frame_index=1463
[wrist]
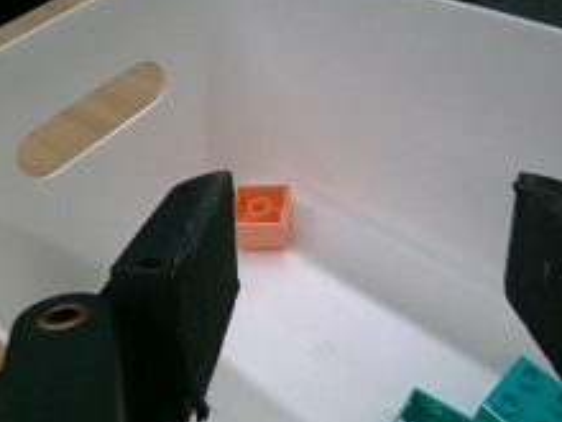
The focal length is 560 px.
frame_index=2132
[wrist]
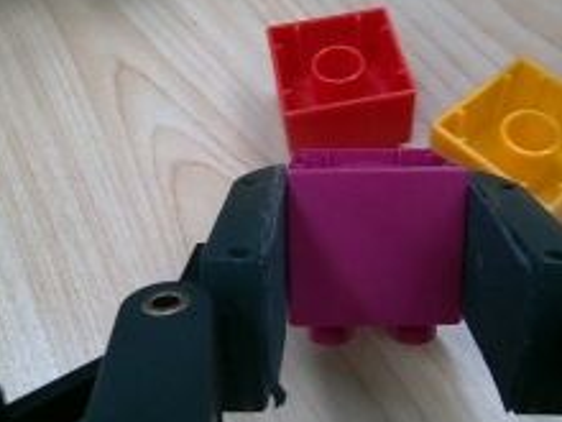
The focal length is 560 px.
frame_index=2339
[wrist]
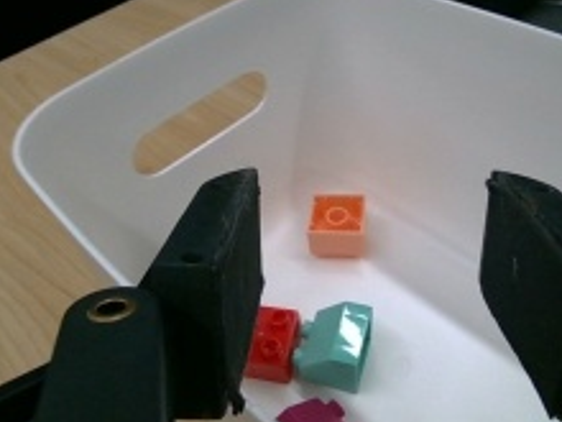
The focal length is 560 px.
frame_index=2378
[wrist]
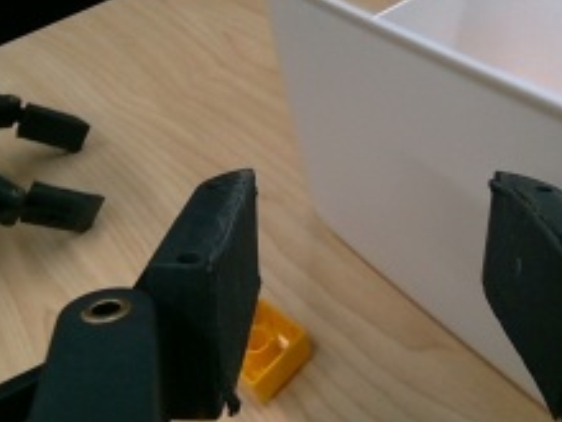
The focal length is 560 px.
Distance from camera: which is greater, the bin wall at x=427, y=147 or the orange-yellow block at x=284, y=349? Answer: the orange-yellow block
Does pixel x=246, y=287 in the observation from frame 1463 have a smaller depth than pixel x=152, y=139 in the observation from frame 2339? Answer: yes
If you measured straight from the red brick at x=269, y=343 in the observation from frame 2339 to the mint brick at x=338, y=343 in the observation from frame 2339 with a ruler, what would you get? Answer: around 3.4 cm
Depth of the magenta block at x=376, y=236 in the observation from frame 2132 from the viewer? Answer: around 8.8 cm
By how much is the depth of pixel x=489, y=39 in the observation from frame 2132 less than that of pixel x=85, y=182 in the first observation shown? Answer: 11.6 cm
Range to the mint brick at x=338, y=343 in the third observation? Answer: around 25.8 cm
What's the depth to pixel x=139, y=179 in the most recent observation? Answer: around 35.9 cm
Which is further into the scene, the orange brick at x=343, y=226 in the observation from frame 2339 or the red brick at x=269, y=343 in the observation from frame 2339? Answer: the orange brick
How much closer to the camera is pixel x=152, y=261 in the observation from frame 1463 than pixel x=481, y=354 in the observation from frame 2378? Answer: 14.9 cm
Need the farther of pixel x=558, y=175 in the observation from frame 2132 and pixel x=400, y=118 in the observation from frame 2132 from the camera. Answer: pixel x=400, y=118 in the observation from frame 2132
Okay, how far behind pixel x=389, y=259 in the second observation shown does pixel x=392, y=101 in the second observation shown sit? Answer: around 2.8 cm
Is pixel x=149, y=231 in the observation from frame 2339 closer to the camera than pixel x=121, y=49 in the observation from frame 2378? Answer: yes
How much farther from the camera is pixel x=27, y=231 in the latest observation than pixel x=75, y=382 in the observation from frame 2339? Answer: 28.3 cm
